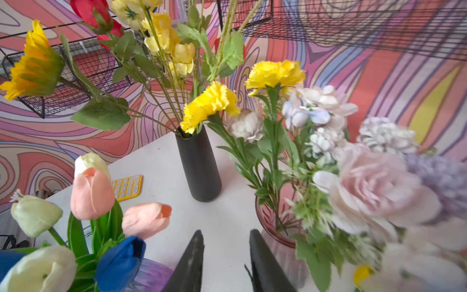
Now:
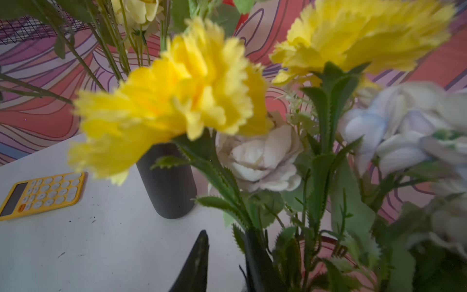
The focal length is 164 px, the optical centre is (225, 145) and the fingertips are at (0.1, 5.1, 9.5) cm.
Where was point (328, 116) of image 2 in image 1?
[270, 105]
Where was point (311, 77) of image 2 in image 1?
[263, 90]
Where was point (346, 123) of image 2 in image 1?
[282, 108]
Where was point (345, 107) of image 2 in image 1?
[278, 101]
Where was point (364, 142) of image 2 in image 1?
[287, 114]
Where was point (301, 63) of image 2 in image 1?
[254, 86]
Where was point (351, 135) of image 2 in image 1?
[283, 113]
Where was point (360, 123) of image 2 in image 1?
[286, 107]
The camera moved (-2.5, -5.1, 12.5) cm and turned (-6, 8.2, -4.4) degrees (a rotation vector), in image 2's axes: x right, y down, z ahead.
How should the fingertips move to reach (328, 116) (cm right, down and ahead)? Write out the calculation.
Same point in image 1: (270, 105)
Lens distortion: small
Corrected for the turn = (270, 105) rotated by (6, -8.2, 4.4) degrees = (250, 90)
Shift in x = 250 - 328 = -78 px
Pixels from centre = 250 - 225 = 25 px
Depth = (focal length * move right - pixels from centre * move ahead) / shift = (164 * (-2.5) - 25 * 12.5) / (-78) = (-410 - 312.5) / (-78) = -722.5 / (-78) = 9.3 cm
Right of the camera ≈ 5.9 cm
Down from the camera ≈ -1.5 cm
Offset = (right, down, depth) - fingertips = (5.9, -1.5, 9.3) - (0.1, 5.1, 9.5) = (5.8, -6.6, -0.2) cm
Between the fingers? no
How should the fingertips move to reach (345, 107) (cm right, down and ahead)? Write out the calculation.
Same point in image 1: (278, 101)
Lens distortion: small
Corrected for the turn = (278, 101) rotated by (6, -8.2, 4.4) degrees = (258, 87)
Shift in x = 258 - 345 = -87 px
Pixels from centre = 258 - 225 = 33 px
Depth = (focal length * move right - pixels from centre * move ahead) / shift = (164 * (-2.5) - 33 * 12.5) / (-87) = (-410 - 412.5) / (-87) = -822.5 / (-87) = 9.5 cm
Right of the camera = (x - centre x) * depth / focal length = (345 - 225) * 9.5 / 164 = 7.0 cm
Down from the camera = (y - centre y) * depth / focal length = (107 - 145) * 9.5 / 164 = -2.2 cm
Offset = (right, down, depth) - fingertips = (7.0, -2.2, 9.5) - (0.1, 5.1, 9.5) = (6.9, -7.3, 0.0) cm
Between the fingers? no
